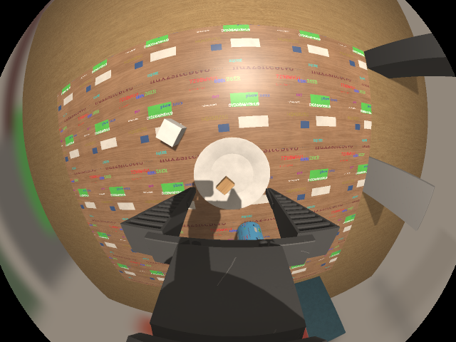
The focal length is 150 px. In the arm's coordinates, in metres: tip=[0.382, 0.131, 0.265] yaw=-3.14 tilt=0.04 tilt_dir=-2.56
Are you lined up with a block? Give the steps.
Block: pixel (225, 185)
Going straight down, the gripper lands at: (227, 150)
Gap right in the image ≈ -0.005 m
Gap up in the image ≈ -0.087 m
Image right, in the arm's axes = (cos(yaw), sin(yaw)) = (cos(-3.14), sin(-3.14)) = (-1.000, -0.002)
Image up, in the arm's axes = (-sin(yaw), cos(yaw)) = (0.002, -1.000)
Move = gap right × image right + gap up × image up = -0.005 × (-1.000, -0.002) + (-0.087) × (0.002, -1.000) = (0.005, 0.087) m
New position = tip + move = (0.382, 0.131) + (0.005, 0.087) = (0.387, 0.218) m
Distance to move = √(0.005² + 0.087²) = 0.087 m
Lined up (within 0.02 m)? 0.087 ≥ 0.02, so no
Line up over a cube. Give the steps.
Cube: pixel (170, 132)
Going straight down, the gripper lands at: (227, 150)
Gap right in the image ≈ -0.126 m
Gap up in the image ≈ 0.049 m
Image right, in the arm's axes = (cos(yaw), sin(yaw)) = (cos(-3.14), sin(-3.14)) = (-1.000, -0.002)
Image up, in the arm's axes = (-sin(yaw), cos(yaw)) = (0.002, -1.000)
Move = gap right × image right + gap up × image up = -0.126 × (-1.000, -0.002) + 0.049 × (0.002, -1.000) = (0.126, -0.049) m
New position = tip + move = (0.382, 0.131) + (0.126, -0.049) = (0.508, 0.082) m
Distance to move = √(0.126² + (-0.049)²) = 0.135 m
Already lined up (within 0.02 m)? 0.135 ≥ 0.02, so no
